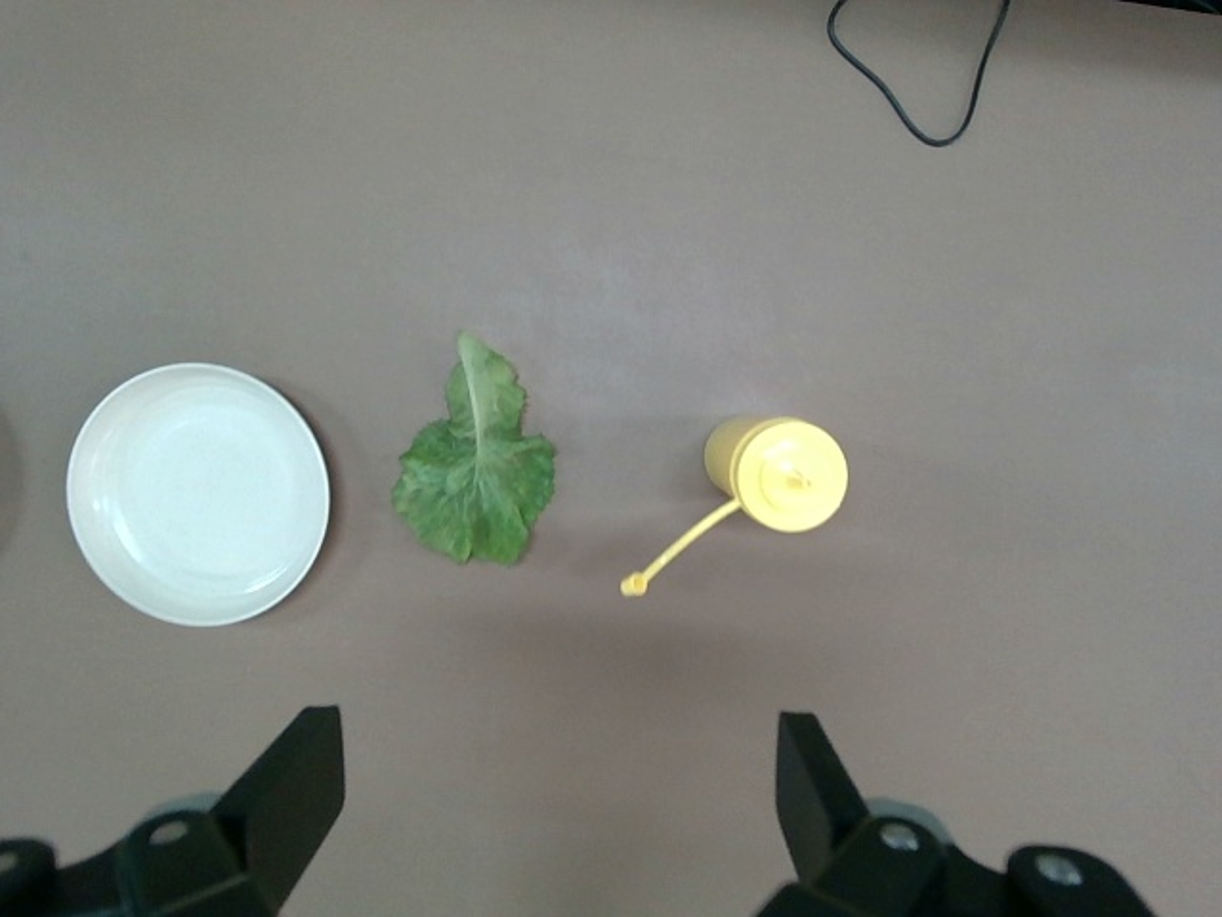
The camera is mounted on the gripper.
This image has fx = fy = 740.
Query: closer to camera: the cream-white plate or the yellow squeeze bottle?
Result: The yellow squeeze bottle.
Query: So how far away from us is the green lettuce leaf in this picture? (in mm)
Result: 555 mm.
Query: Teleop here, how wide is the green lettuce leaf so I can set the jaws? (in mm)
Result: 110 mm.
